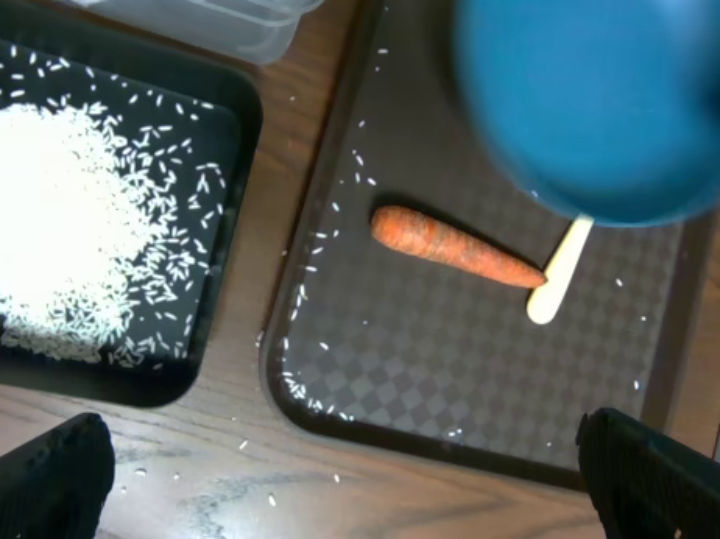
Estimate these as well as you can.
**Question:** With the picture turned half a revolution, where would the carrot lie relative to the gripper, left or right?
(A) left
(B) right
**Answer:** A

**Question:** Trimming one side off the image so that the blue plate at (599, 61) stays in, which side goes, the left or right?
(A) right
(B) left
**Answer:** B

